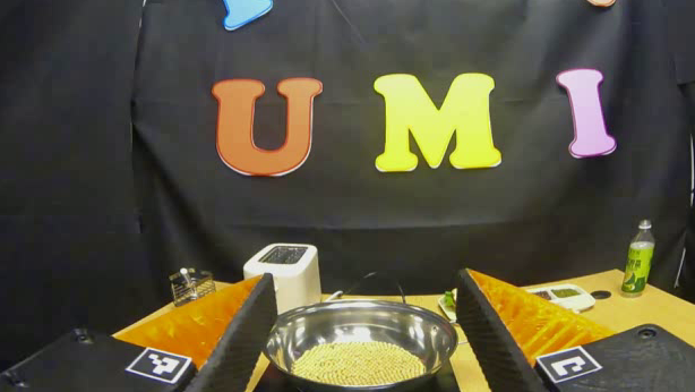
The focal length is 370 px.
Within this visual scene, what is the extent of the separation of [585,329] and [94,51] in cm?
124.9

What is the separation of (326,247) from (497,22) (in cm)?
100.7

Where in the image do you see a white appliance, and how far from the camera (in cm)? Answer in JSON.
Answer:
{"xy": [283, 271], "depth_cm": 73.0}

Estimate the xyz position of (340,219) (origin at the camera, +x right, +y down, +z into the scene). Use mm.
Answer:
(-22, 79, 1062)

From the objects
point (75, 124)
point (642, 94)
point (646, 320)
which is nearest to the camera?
point (646, 320)

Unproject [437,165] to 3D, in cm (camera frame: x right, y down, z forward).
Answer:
(26.8, -9.7, 105.2)

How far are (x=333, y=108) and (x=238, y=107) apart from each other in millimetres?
296

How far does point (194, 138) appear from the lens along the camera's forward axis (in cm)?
104.2

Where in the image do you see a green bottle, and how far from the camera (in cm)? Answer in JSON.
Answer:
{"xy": [638, 258], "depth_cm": 64.6}

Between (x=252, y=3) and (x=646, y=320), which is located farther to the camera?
(x=252, y=3)

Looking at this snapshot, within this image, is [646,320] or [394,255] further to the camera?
[394,255]

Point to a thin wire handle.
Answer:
(369, 284)

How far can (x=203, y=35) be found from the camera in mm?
1033

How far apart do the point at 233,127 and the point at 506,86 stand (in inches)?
34.32

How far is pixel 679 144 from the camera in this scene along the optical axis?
91.0cm

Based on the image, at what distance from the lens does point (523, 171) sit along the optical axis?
39.94 inches

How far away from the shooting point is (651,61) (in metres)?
0.894

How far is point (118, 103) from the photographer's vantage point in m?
0.944

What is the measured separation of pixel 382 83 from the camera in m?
1.051

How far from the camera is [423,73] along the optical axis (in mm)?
1044
